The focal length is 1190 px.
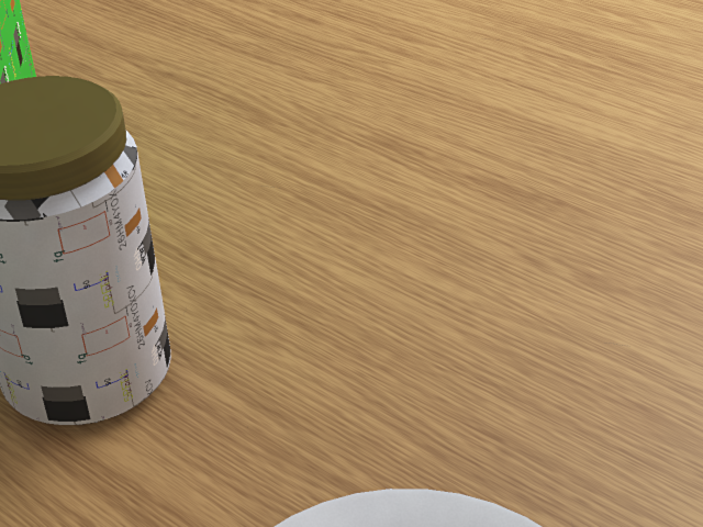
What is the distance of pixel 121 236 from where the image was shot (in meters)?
0.450

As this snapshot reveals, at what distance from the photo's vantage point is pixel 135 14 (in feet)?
2.638

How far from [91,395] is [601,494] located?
0.675ft

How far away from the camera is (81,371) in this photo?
471 mm

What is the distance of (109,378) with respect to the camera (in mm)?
479

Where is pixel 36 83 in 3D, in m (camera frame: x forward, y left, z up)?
(0.462, 0.123, 0.070)

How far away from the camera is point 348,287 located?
0.564 metres

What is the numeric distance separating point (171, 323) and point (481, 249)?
0.509ft

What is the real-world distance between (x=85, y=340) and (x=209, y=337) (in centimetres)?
8.5

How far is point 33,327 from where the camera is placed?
0.456 meters

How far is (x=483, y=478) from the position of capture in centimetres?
46.7

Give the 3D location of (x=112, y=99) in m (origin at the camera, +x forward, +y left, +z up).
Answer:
(0.450, 0.091, 0.063)

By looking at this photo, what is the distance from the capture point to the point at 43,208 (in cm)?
42.5

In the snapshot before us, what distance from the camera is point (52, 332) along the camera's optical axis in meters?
0.457

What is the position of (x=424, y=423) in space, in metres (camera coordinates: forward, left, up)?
(0.492, -0.030, -0.066)
